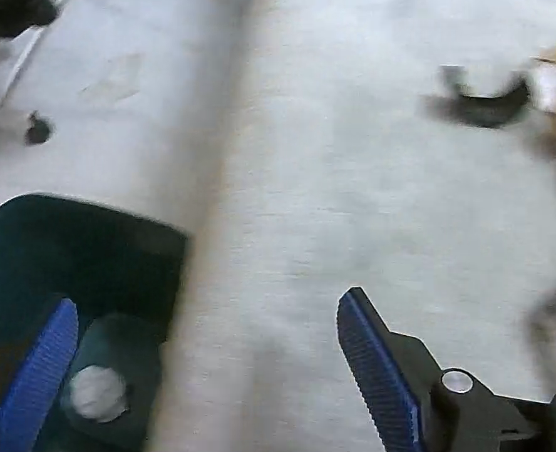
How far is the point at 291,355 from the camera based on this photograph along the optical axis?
0.513 ft

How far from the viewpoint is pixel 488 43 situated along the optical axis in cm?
24.6

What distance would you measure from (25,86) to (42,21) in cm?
41.0

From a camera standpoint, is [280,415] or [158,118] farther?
[158,118]

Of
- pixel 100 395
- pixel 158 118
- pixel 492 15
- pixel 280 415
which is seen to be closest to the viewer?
pixel 280 415

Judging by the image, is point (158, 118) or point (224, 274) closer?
point (224, 274)

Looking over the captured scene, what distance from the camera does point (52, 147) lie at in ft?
2.373

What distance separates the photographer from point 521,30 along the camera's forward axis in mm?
259

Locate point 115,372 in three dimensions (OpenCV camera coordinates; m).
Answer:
(-0.204, 0.195, 0.520)

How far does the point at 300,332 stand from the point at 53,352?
0.305 ft

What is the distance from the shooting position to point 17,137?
2.391ft

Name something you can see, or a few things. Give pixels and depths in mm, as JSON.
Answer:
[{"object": "bin", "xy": [36, 240], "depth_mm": 392}]

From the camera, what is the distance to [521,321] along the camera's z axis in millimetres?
155

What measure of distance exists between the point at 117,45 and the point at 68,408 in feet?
2.480

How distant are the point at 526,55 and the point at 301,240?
20.7cm

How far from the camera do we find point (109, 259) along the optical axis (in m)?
0.437

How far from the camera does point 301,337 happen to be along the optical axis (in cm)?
15.9

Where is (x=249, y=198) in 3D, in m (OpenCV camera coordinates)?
(-0.013, -0.013, 0.205)
